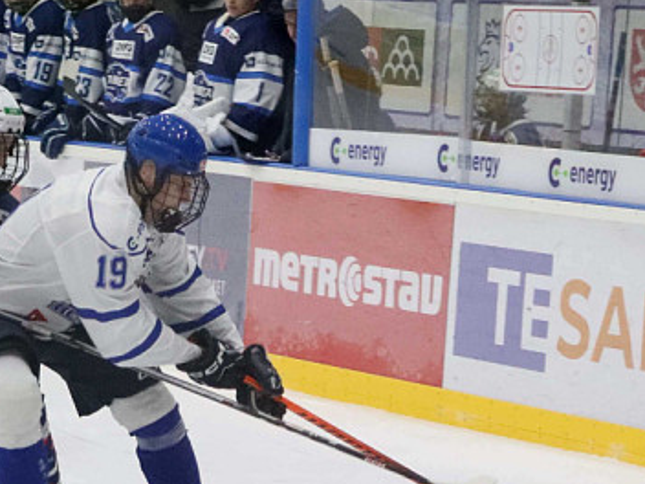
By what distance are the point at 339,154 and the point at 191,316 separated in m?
5.48

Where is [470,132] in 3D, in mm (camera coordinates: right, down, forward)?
(501, -371, 12784)

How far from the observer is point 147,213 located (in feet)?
24.8

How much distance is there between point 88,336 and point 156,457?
0.30 m

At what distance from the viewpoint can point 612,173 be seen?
11.8 m

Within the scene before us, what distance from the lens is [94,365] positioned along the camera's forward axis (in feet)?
26.1

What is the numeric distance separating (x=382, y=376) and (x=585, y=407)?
1452mm

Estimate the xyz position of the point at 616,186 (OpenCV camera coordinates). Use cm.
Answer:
(92, -17, 1175)

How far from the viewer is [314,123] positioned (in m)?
13.8

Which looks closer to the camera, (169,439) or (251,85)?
(169,439)

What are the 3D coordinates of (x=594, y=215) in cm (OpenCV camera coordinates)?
(84, -8, 1157)

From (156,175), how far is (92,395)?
770mm

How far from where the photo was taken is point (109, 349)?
24.3 ft

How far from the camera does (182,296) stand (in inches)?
319

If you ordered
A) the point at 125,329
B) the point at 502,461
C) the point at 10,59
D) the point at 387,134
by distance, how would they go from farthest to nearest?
the point at 10,59 > the point at 387,134 > the point at 502,461 > the point at 125,329

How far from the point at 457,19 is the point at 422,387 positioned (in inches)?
50.5

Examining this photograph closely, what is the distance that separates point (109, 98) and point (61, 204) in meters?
7.96

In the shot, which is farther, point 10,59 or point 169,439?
point 10,59

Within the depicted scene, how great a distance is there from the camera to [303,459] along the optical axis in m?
11.0

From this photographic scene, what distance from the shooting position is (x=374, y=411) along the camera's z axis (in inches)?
502

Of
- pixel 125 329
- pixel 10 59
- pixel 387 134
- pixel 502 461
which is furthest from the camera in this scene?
pixel 10 59

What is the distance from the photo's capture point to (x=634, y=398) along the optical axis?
11220 mm

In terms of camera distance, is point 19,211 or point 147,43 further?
point 147,43
